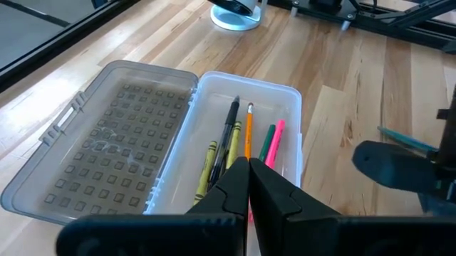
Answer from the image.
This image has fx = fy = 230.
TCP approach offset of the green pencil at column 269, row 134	7 in
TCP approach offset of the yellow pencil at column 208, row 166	5 in
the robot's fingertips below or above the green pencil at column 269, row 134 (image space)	Below
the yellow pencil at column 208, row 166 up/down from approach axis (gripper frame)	3 in down
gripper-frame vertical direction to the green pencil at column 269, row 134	Down
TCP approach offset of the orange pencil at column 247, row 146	6 in
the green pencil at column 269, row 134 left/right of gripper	Right
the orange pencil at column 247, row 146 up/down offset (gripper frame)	2 in down
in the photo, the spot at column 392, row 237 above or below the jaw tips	Below
